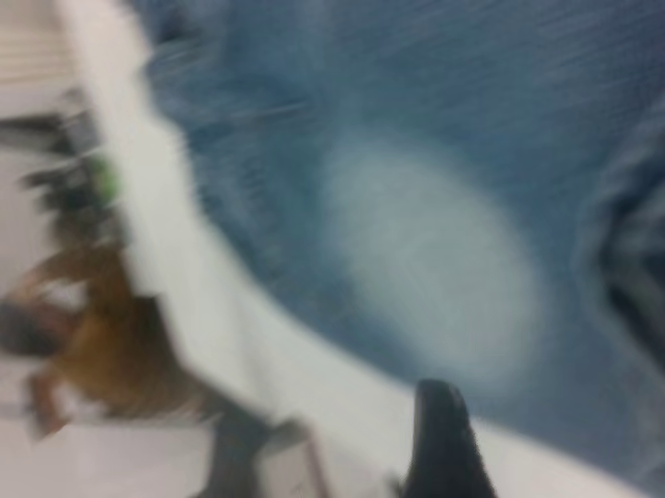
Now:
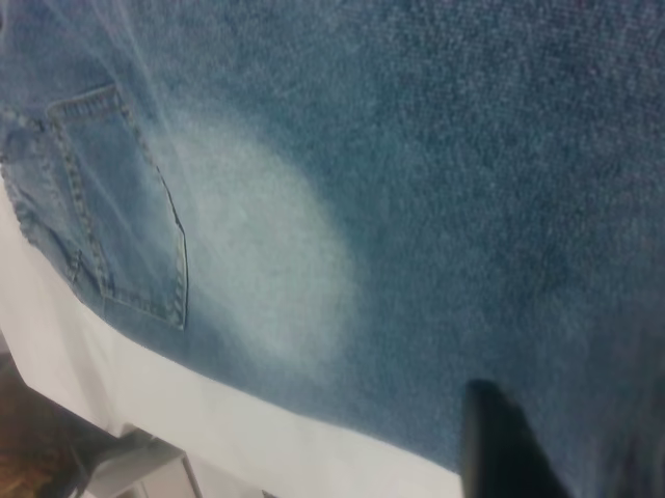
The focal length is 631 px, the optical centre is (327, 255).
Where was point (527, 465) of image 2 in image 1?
on the gripper
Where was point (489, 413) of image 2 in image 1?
on the gripper
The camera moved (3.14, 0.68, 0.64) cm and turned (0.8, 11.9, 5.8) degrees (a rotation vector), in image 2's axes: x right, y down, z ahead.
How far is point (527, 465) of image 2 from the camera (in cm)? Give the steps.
In image 1: it moves with the camera, so can't triangulate
Depth by eye ≈ 9.2 cm
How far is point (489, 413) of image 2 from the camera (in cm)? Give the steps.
In image 1: it moves with the camera, so can't triangulate
Depth by eye ≈ 11.8 cm
